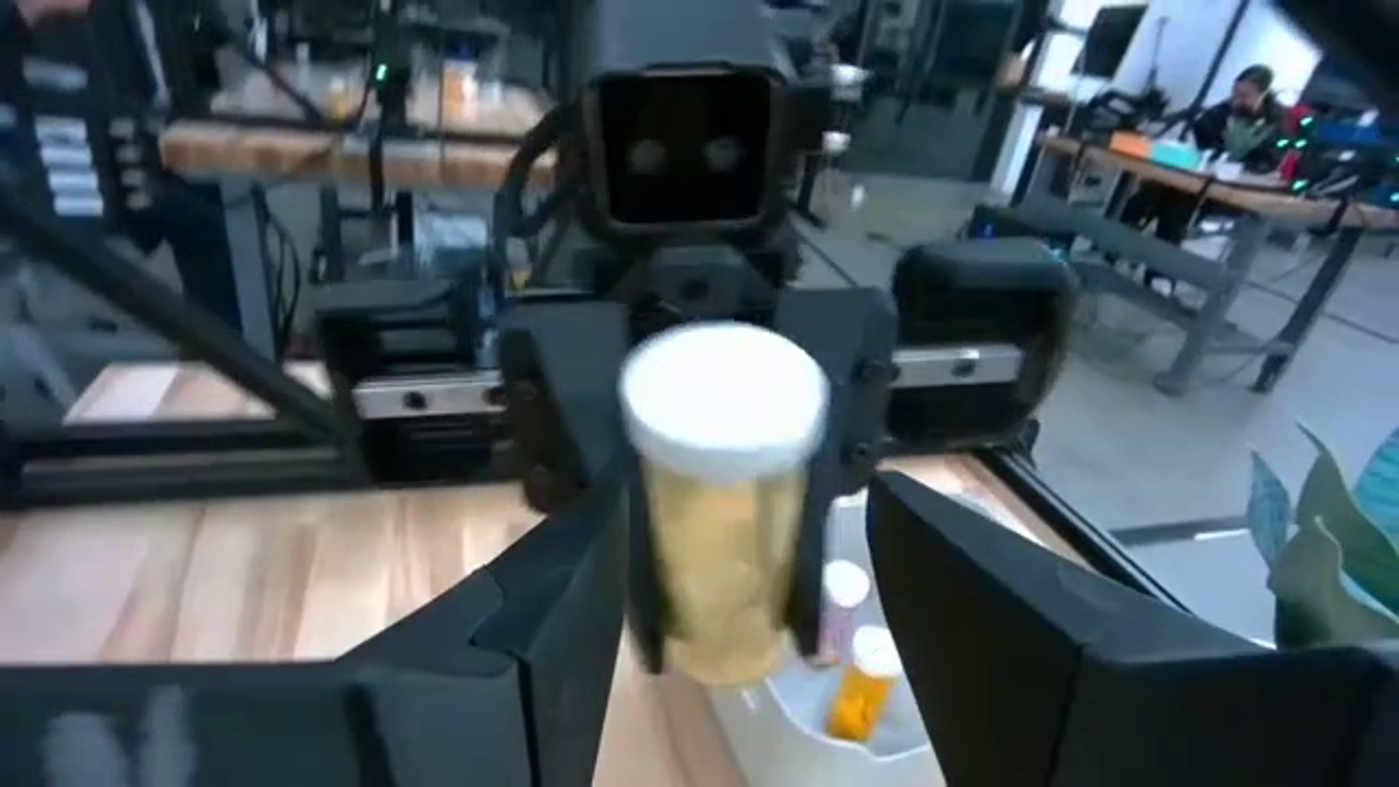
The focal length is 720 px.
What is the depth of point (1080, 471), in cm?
235.7
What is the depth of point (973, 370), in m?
0.186
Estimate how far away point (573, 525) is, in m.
0.086
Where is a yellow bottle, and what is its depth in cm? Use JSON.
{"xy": [877, 667], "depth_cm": 34.4}
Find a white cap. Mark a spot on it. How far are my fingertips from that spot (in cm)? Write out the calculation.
Where the fingertips would meet: pixel (762, 511), depth: about 10.9 cm
White cap: pixel (726, 390), depth: about 11.0 cm
Ahead = object depth - fingertip depth = 11.0 - 10.9 = 0.1 cm
Right of the fingertips: about -0.5 cm
Down from the fingertips: about -1.8 cm
Distance = sqrt(ahead^2 + right^2 + down^2) = sqrt(0.1^2 + (-0.5)^2 + (-1.8)^2) = 1.9 cm
